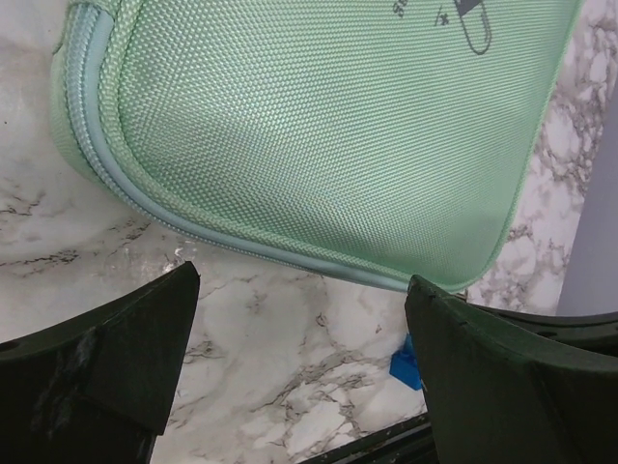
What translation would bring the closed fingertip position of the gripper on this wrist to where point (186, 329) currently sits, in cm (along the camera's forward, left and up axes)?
(0.7, 4.5, -2.0)

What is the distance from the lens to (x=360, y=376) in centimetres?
32.8

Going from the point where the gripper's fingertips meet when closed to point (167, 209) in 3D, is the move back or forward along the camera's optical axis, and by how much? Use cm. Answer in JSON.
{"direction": "back", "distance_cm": 3.3}

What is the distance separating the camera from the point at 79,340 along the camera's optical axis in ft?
0.272

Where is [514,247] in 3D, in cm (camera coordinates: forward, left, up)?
(45.4, -24.5, -1.4)

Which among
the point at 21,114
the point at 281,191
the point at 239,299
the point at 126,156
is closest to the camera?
the point at 126,156

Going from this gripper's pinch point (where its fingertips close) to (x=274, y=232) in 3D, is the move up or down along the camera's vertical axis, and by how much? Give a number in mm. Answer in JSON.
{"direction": "up", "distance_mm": 20}

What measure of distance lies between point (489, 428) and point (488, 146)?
0.156m

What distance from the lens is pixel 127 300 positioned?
4.48 inches

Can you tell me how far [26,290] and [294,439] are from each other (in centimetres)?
21.9

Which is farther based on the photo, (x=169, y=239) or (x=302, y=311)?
(x=302, y=311)

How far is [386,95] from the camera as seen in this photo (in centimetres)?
15.1

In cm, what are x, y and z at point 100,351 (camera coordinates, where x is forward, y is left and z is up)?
(8.9, 5.0, -2.7)

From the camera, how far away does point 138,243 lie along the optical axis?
195 millimetres

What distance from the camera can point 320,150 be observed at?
0.138 meters

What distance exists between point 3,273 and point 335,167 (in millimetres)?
152

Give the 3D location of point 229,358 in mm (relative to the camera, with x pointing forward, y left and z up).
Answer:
(244, 53, -78)

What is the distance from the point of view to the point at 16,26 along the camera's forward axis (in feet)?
0.492

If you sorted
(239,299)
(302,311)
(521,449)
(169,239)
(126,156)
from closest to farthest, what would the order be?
(521,449), (126,156), (169,239), (239,299), (302,311)

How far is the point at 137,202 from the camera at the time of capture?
11.3 cm

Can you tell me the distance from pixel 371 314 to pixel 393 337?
4.4 centimetres

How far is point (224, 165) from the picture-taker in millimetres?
121

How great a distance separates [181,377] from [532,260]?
18.10 inches

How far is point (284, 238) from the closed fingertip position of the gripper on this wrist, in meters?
0.020

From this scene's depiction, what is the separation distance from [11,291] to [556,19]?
12.04 inches

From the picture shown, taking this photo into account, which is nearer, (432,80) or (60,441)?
(60,441)

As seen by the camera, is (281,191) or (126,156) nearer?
(126,156)
